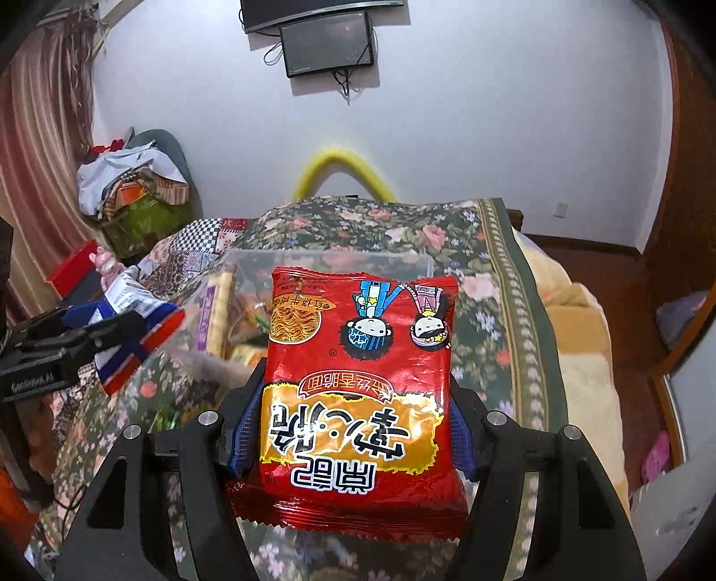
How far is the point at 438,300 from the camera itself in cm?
10.6

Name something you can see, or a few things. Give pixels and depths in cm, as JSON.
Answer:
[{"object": "noodle snack packet", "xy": [358, 393], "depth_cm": 8.7}]

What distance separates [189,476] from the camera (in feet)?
0.158

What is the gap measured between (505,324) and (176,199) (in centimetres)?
159.9

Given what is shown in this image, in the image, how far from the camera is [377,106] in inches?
40.93

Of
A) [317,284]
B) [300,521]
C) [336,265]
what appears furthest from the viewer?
[336,265]

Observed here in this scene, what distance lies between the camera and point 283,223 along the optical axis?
0.532 m

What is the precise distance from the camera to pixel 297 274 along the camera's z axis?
119mm

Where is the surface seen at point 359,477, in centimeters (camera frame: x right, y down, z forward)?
(0.3, 5.5, 7.1)

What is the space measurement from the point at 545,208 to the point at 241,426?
1698 millimetres

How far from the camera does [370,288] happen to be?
112mm

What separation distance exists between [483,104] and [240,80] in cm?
117.3

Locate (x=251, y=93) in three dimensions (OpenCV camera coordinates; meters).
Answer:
(-0.486, -1.013, 1.028)

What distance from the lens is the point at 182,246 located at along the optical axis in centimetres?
85.0

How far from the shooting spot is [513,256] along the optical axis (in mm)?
377

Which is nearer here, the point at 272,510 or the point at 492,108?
the point at 272,510

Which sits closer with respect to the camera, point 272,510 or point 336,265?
point 272,510

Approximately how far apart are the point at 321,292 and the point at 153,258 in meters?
1.129
